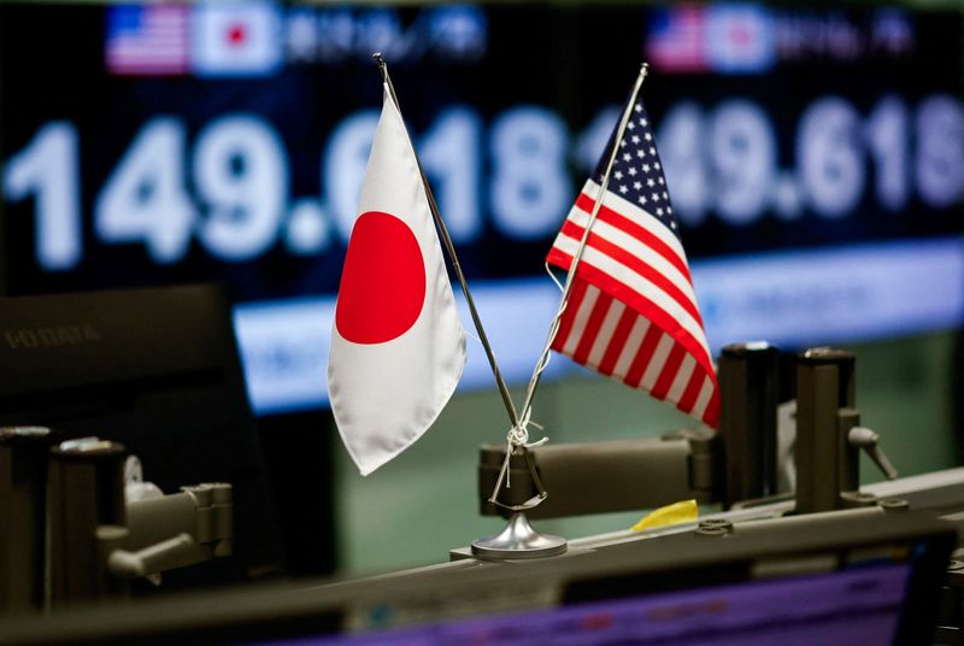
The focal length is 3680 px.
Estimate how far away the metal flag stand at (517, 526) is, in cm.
255.6
